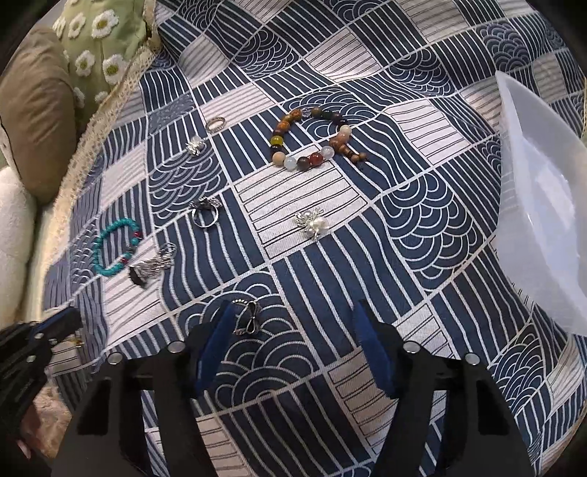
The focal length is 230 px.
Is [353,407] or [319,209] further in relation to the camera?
[319,209]

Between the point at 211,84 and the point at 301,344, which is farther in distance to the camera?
the point at 211,84

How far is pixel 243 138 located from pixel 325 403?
8.33 inches

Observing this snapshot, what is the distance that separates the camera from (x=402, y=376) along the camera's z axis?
0.06 m

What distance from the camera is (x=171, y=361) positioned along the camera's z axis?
2.57 inches

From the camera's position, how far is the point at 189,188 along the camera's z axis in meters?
0.17

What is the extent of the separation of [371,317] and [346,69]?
0.28m

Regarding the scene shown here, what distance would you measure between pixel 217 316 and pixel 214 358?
0.02m

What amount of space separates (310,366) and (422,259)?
0.09 metres

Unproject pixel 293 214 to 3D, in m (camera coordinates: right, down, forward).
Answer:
(0.001, -0.019, 0.149)

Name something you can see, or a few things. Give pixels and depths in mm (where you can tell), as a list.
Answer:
- dark bow-shaped ring [247, 317]
- pearl brooch [312, 224]: 143 mm
- clear plastic tray [539, 190]

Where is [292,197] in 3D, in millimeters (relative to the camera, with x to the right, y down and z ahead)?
(1, -32, 154)

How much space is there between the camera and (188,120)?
0.21 meters

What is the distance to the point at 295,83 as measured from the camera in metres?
0.21

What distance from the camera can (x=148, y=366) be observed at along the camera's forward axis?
0.209 ft

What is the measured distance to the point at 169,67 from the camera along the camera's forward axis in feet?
0.78

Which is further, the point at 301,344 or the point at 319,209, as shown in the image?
the point at 319,209

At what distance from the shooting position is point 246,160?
17.4cm
